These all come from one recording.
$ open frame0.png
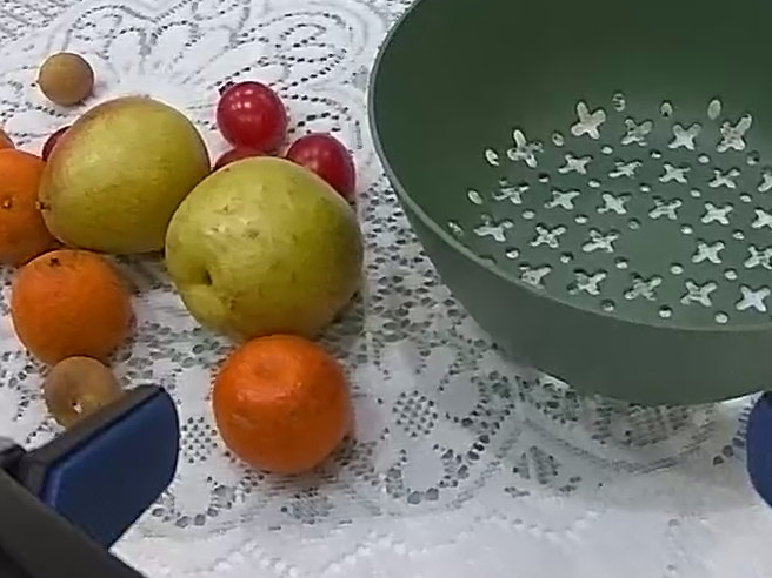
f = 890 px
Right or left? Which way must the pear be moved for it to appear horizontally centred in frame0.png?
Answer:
right
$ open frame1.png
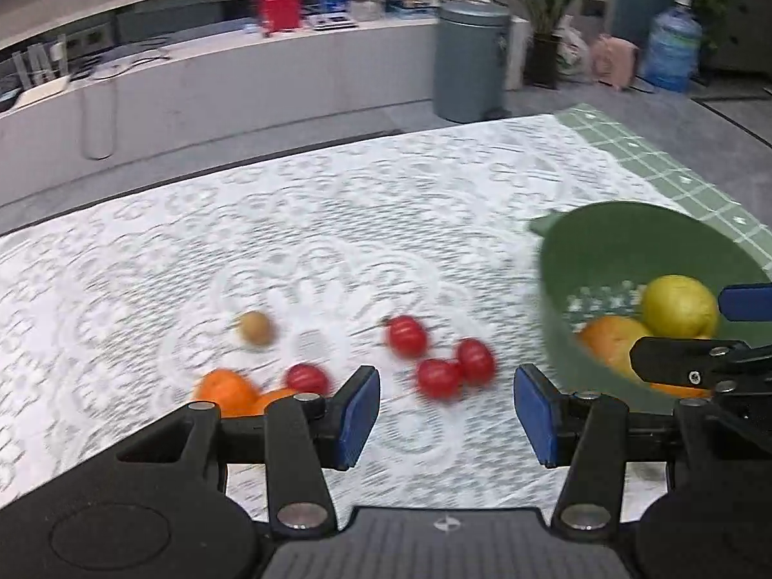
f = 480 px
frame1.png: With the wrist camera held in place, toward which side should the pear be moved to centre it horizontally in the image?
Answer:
left
